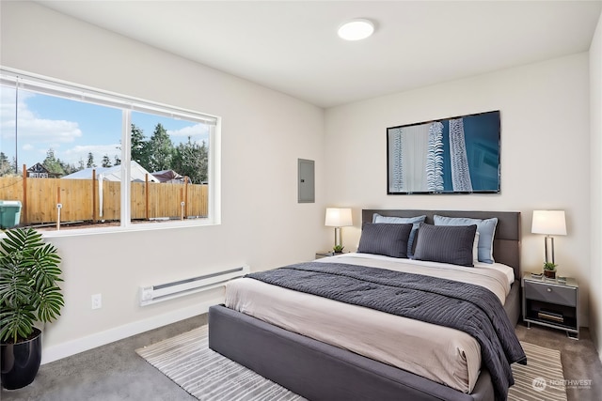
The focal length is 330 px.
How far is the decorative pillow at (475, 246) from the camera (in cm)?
330.9
